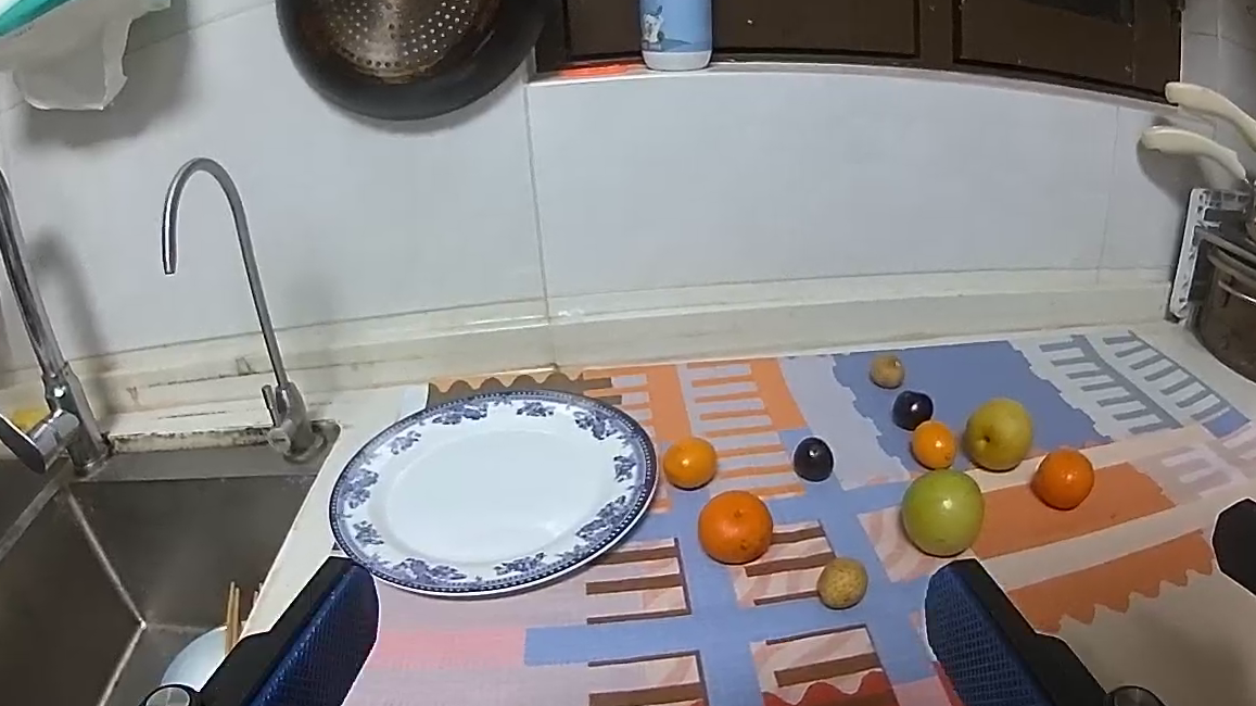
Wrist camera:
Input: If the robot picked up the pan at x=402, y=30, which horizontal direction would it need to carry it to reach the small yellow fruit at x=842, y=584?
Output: right
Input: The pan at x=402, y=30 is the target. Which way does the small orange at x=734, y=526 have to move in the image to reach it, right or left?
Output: left
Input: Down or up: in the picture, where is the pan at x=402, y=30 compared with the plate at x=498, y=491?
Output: up
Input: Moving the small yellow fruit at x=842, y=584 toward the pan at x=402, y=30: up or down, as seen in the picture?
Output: up
